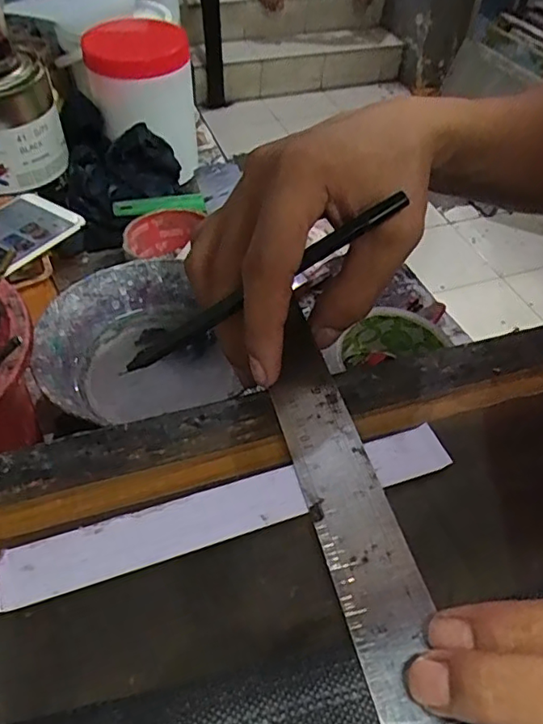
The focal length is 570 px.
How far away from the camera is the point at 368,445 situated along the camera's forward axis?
0.221 meters

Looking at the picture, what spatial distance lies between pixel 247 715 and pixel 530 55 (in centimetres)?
204.5

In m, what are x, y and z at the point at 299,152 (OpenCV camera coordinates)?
(0.011, -0.083, 0.226)

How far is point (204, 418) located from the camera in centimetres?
22.7

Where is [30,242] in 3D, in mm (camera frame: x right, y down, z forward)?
(-192, -95, 451)

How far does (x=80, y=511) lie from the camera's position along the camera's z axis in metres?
0.199

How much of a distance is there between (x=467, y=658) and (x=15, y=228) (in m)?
0.446

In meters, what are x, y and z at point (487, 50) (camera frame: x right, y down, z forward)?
(0.680, -0.980, 1.784)

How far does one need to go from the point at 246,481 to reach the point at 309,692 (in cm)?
7.1

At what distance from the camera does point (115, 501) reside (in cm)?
20.2

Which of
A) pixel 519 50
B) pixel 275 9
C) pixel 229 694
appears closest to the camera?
pixel 229 694

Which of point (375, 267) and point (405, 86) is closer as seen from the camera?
point (375, 267)

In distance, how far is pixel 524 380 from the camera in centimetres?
25.0

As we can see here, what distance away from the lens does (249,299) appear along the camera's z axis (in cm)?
22.1

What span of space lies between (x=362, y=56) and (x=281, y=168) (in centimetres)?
253.6

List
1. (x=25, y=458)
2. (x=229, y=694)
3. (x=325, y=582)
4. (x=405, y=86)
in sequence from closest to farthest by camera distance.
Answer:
(x=229, y=694) < (x=325, y=582) < (x=25, y=458) < (x=405, y=86)

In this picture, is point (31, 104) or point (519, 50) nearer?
point (31, 104)

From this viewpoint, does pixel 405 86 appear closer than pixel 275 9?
No

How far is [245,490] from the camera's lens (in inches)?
8.12

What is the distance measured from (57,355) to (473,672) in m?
0.325

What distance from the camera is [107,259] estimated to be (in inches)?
21.42

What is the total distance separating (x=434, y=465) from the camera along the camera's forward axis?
21.6cm

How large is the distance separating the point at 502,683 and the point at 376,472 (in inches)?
3.32
